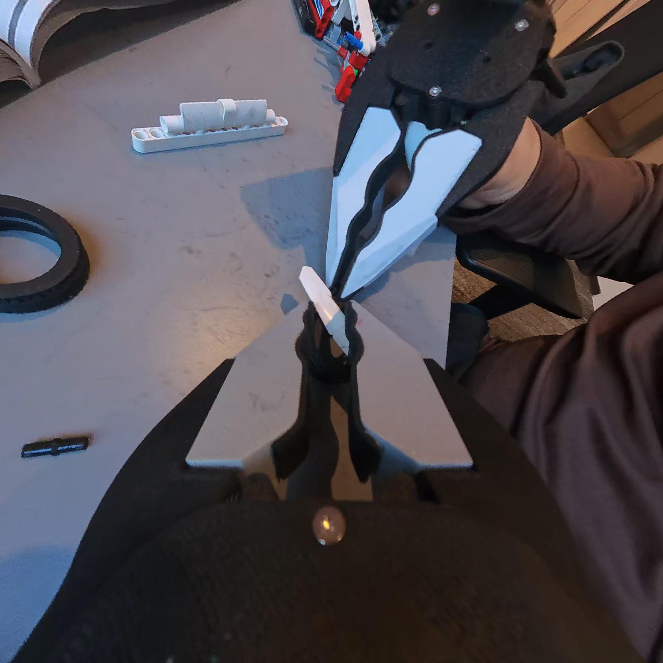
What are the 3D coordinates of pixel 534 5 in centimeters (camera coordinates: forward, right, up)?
(12.8, 9.3, 15.0)

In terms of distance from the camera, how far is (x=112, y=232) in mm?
129

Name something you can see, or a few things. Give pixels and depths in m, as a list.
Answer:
- table [179, 287]: 0.136 m
- open instruction book [21, 36]: 0.118 m
- black axle pin [55, 445]: 0.096 m

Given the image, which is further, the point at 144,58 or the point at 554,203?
the point at 554,203

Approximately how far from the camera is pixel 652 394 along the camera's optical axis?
20.4 centimetres

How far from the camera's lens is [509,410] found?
9.98 inches

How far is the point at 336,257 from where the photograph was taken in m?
0.153

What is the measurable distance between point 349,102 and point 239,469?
0.185m

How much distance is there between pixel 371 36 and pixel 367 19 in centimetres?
1.4

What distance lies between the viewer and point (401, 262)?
0.736 feet

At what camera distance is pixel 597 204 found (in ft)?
0.870

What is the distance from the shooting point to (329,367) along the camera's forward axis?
153mm

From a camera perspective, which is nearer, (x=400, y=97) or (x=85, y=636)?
(x=85, y=636)

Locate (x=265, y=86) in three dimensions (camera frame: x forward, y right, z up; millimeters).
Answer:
(209, -50, 184)

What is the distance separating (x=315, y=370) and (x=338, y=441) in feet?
0.133

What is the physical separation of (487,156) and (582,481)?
0.233 metres

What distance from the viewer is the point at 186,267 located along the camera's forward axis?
0.461ft

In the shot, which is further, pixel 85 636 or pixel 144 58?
pixel 144 58
